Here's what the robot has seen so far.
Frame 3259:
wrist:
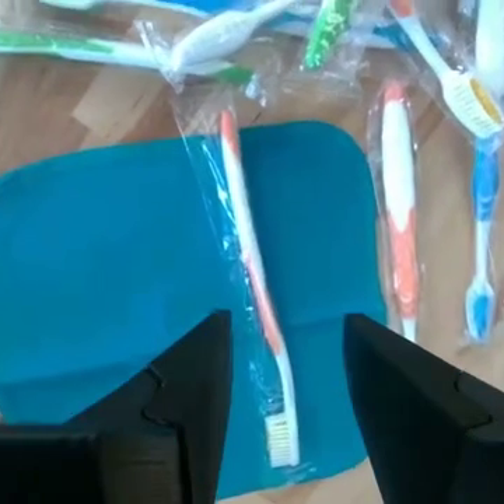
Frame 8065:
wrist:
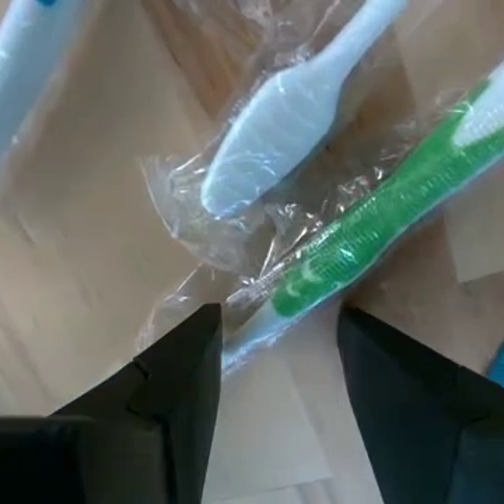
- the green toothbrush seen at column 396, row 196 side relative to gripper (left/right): Right.
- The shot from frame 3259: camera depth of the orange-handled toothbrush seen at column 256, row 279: 21.7cm.
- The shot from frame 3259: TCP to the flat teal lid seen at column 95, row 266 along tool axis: 10.2cm.
